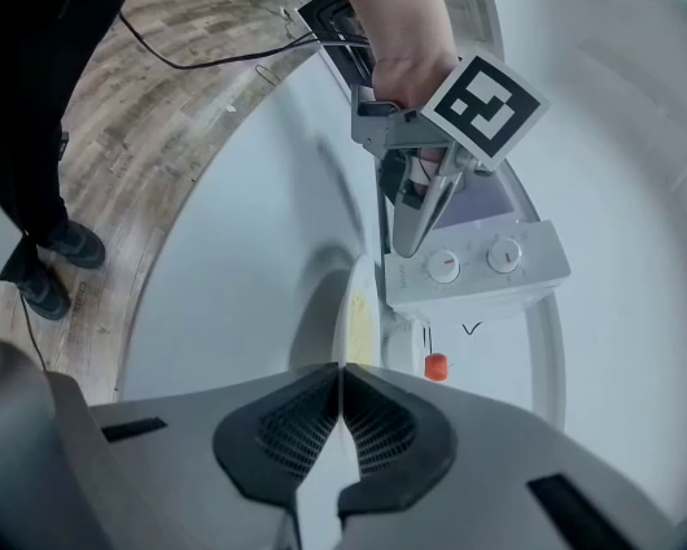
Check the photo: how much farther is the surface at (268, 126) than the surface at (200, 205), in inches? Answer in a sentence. It's 2.0 in deeper.
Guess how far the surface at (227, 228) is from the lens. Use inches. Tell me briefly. 4.0 in.
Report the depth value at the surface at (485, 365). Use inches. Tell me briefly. About 39.6 in.
